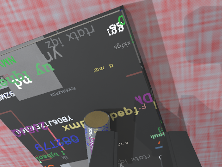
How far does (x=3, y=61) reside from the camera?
0.499 feet

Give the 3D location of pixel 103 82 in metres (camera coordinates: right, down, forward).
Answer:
(-0.006, -0.001, 0.155)

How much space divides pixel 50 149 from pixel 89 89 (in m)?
0.085

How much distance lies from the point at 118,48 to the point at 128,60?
12mm

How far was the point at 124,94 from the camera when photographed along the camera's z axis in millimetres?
160

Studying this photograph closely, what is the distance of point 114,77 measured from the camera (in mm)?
152

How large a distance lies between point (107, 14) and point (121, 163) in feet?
0.482

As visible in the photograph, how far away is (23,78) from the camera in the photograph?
0.522ft

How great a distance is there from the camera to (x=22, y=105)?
17.4cm

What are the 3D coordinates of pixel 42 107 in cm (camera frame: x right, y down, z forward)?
(-5.8, 2.0, 17.4)

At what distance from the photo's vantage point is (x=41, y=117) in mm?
180

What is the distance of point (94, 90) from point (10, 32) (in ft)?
0.251

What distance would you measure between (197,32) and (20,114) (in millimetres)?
159

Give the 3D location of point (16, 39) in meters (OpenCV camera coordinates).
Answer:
(-0.072, -0.034, 0.159)

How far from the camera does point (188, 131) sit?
19.8 cm

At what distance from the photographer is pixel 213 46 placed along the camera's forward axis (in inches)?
5.86

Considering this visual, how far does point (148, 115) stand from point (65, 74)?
76 millimetres

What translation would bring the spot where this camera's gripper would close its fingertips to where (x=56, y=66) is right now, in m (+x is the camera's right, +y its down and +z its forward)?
(-0.056, -0.046, 0.043)

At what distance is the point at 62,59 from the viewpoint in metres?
0.147
